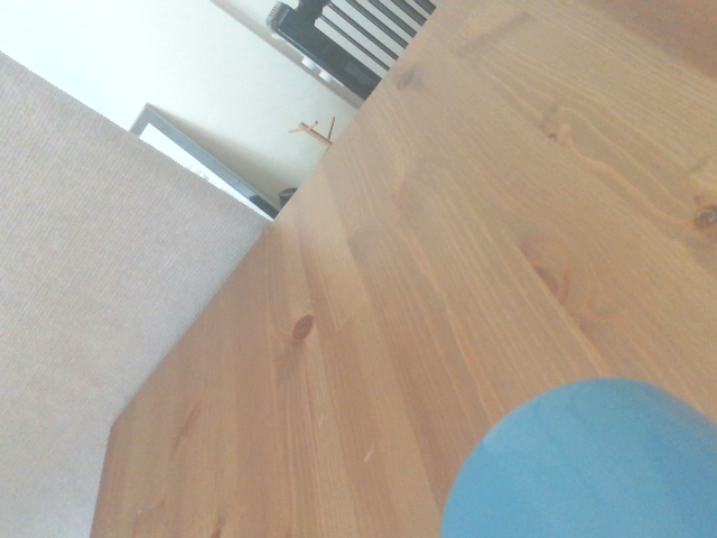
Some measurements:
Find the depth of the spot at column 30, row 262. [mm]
I'd estimate 621 mm.
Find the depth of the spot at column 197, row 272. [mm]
I'd estimate 659 mm.
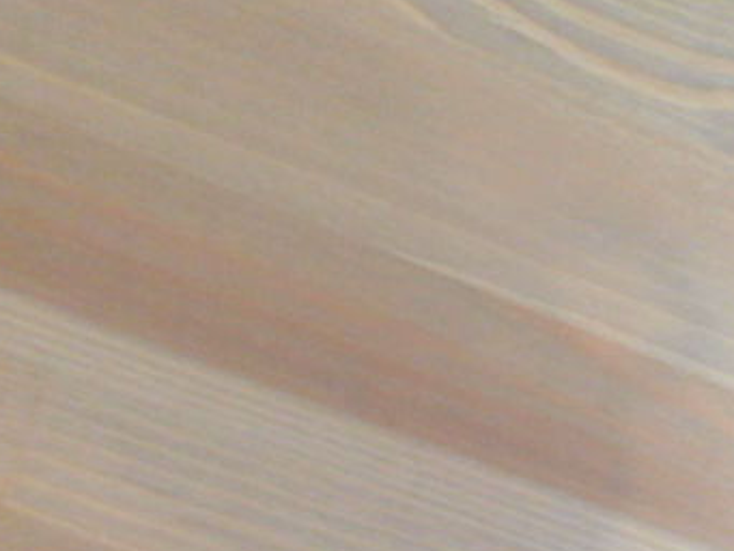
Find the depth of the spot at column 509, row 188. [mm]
I'd estimate 272 mm.
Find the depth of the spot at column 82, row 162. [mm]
I'd estimate 268 mm.
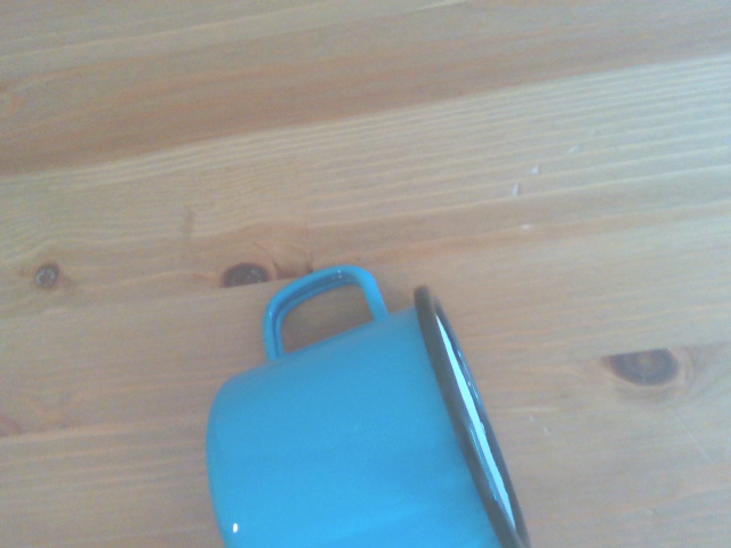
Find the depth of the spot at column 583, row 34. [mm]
I'd estimate 259 mm.
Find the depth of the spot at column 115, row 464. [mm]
I'd estimate 280 mm.
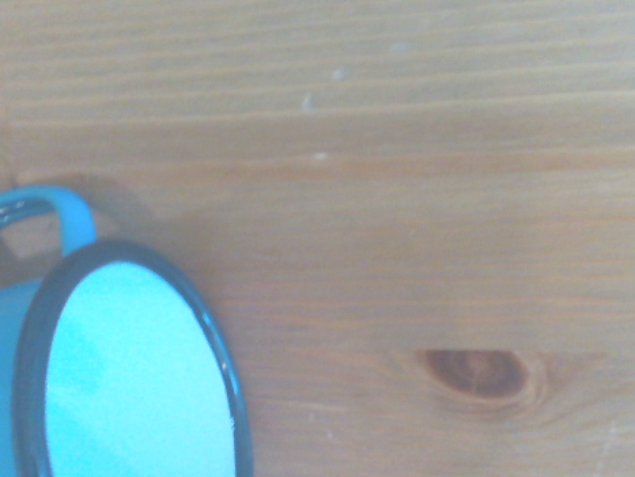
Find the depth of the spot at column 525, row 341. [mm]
I'd estimate 210 mm.
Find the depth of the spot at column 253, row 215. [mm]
I'd estimate 216 mm.
